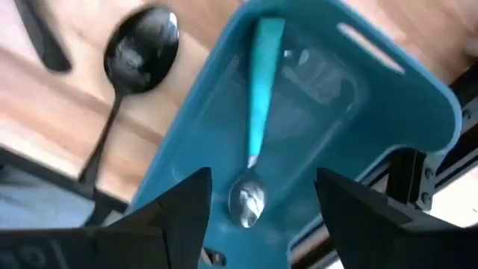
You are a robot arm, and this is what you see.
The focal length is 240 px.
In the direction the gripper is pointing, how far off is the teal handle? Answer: 7.4 centimetres
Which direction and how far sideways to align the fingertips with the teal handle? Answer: right 0.6 centimetres
